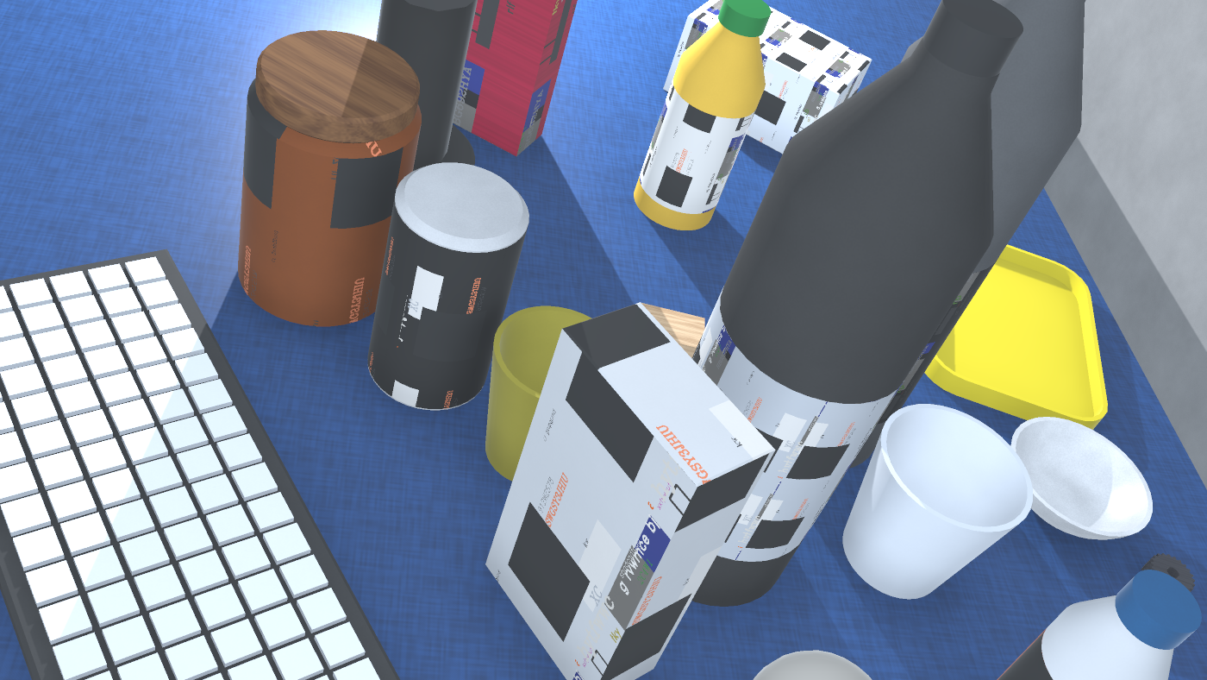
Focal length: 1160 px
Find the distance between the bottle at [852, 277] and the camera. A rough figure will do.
Approximately 436 mm.

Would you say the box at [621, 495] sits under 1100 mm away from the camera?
Yep.

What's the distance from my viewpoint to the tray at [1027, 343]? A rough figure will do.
Approximately 803 mm.

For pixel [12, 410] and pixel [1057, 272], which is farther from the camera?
Pixel [1057, 272].

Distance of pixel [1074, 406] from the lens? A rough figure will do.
Approximately 767 mm.

